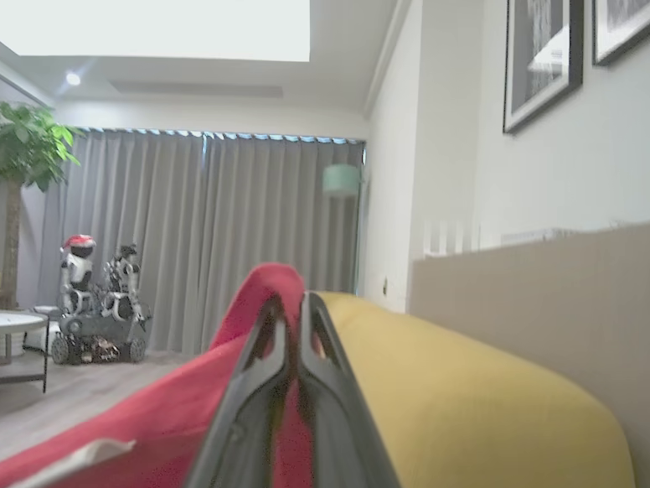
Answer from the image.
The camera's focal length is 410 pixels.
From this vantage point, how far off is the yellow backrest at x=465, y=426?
0.49 m.
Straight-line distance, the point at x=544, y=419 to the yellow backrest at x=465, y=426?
0.09 m.
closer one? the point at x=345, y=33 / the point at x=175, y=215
The point at x=345, y=33.
